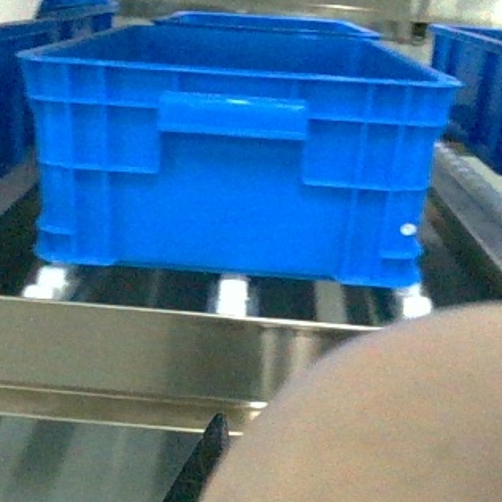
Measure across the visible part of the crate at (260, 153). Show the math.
Actual size ~ 28.6 cm
Edge pixels: (39, 137), (428, 166)
Size in the image = sqrt((428 - 39)**2 + (166 - 137)**2) = 390 px
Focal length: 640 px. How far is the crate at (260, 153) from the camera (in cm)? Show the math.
Distance = focal length * actual size / size in the image = 640 * 28.6 / 390 = 46.9 cm
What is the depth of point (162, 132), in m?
0.46
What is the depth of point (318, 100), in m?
0.44
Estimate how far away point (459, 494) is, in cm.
6.5
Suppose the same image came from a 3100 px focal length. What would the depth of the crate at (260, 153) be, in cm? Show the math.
Distance = focal length * actual size / size in the image = 3100 * 28.6 / 390 = 227.3 cm
